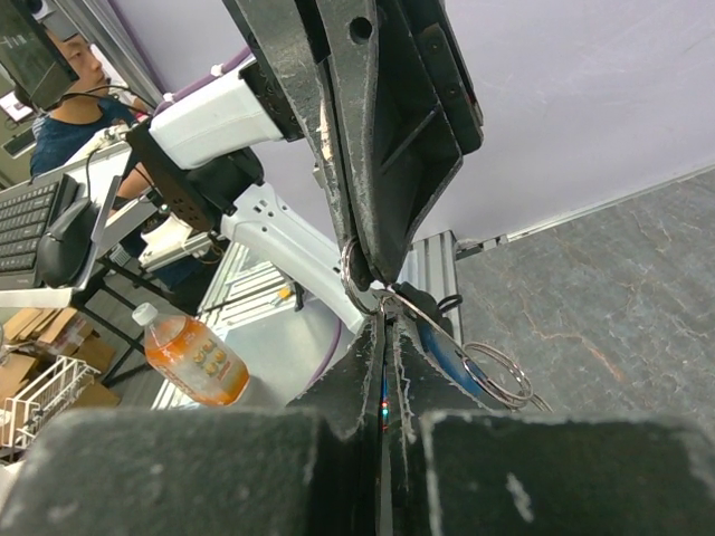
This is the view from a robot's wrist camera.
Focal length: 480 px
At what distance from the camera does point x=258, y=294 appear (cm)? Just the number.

100.0

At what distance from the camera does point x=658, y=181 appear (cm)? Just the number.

67.4

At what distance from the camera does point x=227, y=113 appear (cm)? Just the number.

37.9

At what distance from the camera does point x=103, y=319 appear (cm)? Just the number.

281.9

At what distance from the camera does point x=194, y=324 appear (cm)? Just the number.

73.1

